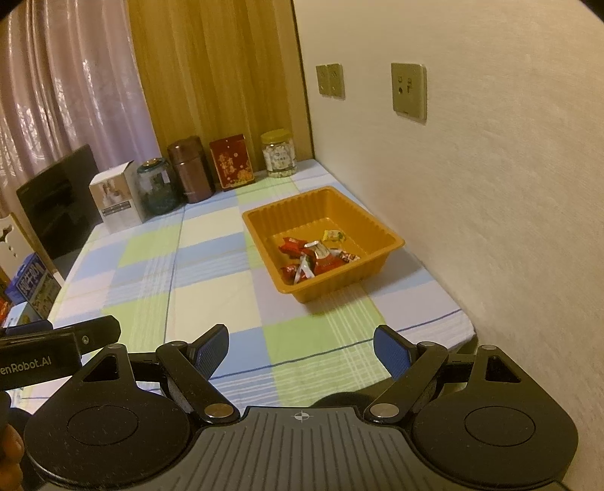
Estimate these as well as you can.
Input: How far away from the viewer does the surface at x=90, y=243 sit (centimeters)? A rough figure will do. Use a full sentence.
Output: The distance from the camera to the surface at x=90, y=243 is 76 centimeters.
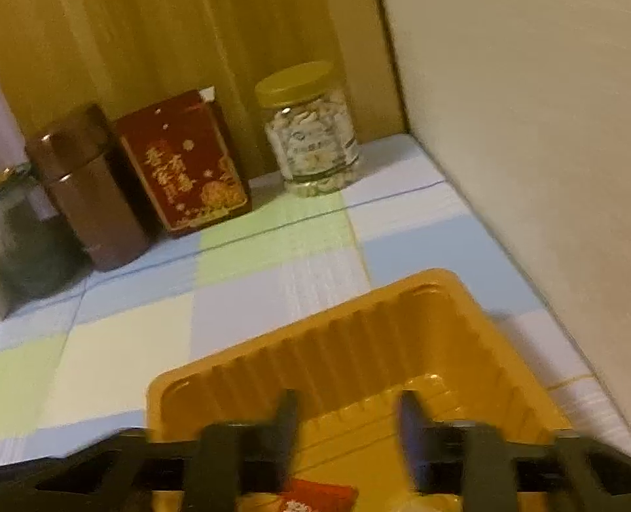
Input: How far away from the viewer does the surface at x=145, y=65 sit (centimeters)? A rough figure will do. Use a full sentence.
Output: The distance from the camera to the surface at x=145, y=65 is 56 centimeters.
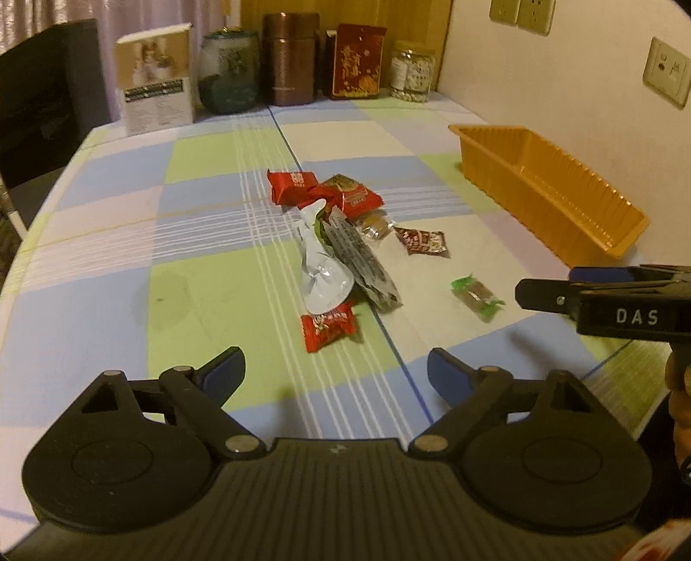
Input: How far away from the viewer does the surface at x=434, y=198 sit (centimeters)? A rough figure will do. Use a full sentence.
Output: The distance from the camera to the surface at x=434, y=198 is 37 centimeters.
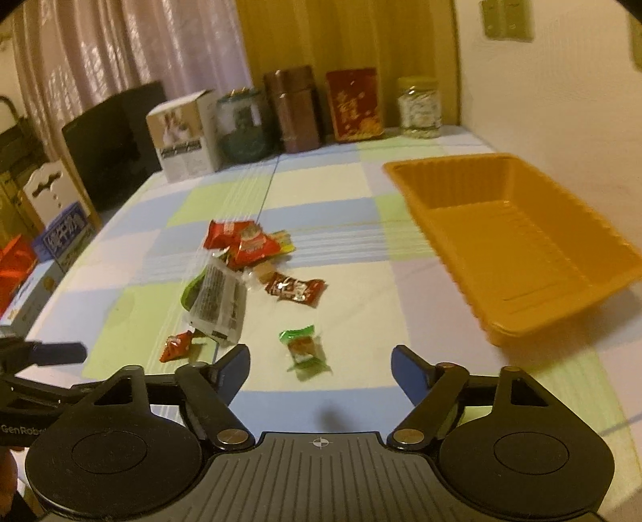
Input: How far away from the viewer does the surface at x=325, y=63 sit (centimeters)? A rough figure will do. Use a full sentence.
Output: The distance from the camera to the surface at x=325, y=63 is 57 centimeters.
